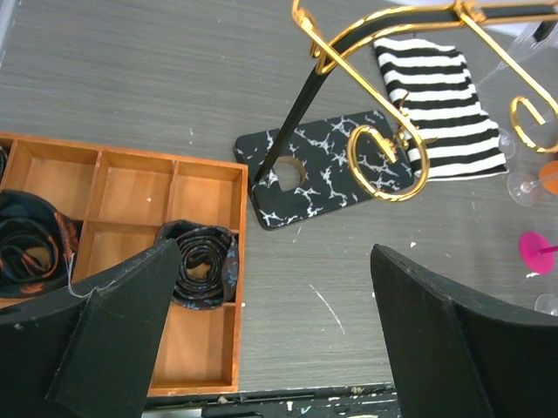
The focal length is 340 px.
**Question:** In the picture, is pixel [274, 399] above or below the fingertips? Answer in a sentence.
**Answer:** In the picture, pixel [274, 399] is below the fingertips.

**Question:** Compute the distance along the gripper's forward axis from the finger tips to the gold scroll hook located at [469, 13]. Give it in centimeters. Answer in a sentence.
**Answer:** Only counting the approach direction, the gold scroll hook located at [469, 13] is forward of the fingertip plane by 20.4 cm.

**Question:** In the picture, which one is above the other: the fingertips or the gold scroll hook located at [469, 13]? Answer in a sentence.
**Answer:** In the picture, the gold scroll hook located at [469, 13] is above the fingertips.

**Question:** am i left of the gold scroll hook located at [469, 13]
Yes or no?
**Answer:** yes

